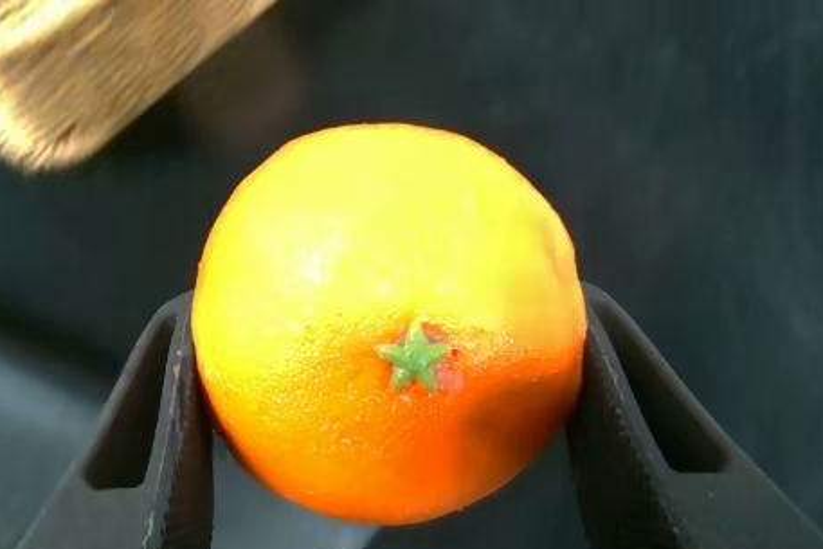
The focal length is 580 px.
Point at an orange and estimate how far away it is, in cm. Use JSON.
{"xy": [386, 324], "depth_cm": 8.0}
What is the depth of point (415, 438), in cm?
8.6
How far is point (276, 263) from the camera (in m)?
0.085
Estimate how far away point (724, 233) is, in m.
0.269
